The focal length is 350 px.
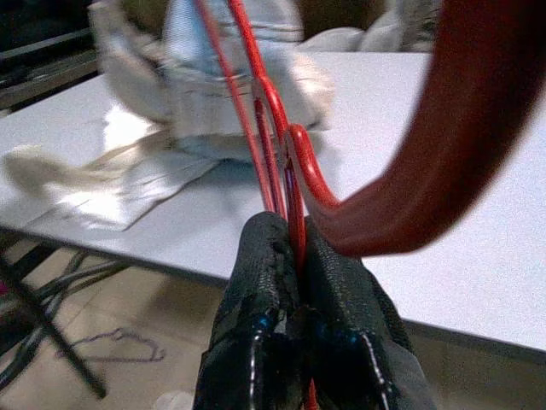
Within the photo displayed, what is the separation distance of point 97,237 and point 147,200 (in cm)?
5.9

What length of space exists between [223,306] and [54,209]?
384mm

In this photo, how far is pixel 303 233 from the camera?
0.258 ft

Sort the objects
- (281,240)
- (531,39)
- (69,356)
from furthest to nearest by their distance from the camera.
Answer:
(69,356) → (281,240) → (531,39)

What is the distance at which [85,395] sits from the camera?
0.88 meters

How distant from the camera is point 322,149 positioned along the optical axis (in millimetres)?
441

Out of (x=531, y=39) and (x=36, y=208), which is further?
(x=36, y=208)

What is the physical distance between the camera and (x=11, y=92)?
1021 millimetres

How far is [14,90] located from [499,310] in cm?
131.5

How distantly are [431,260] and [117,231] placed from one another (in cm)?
28.9

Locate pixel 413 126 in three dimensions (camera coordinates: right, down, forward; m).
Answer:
(0.023, -0.013, 0.057)

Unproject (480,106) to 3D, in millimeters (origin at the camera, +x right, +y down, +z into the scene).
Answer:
(30, -14, 49)

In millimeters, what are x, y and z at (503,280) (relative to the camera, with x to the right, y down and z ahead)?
(179, 61, 264)

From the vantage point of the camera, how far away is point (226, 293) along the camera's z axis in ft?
0.22

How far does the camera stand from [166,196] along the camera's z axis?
1.204ft

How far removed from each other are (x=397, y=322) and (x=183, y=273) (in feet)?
0.83

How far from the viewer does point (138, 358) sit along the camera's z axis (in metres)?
0.94

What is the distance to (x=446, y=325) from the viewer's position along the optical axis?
0.24 meters

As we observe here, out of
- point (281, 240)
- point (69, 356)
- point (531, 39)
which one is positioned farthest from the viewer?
point (69, 356)

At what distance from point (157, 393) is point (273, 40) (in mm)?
906

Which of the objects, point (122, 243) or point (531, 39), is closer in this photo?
point (531, 39)

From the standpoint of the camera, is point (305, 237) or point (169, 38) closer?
point (305, 237)

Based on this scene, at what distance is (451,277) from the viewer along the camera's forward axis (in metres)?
0.27
